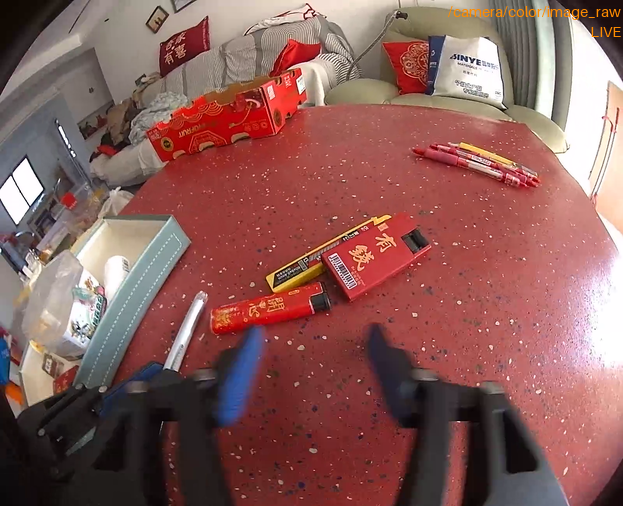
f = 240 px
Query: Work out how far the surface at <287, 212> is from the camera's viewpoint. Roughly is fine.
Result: 21 cm
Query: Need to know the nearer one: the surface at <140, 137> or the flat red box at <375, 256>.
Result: the flat red box at <375, 256>
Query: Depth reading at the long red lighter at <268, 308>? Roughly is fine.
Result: 14 cm
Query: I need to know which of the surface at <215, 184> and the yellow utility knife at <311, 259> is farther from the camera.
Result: the surface at <215, 184>
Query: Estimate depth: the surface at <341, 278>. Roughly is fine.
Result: 14 cm
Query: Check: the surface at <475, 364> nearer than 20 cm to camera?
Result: yes
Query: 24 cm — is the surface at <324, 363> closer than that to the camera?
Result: yes
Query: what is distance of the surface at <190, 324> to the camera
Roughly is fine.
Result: 15 cm
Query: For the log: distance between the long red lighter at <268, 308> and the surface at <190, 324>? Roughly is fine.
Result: 6 cm
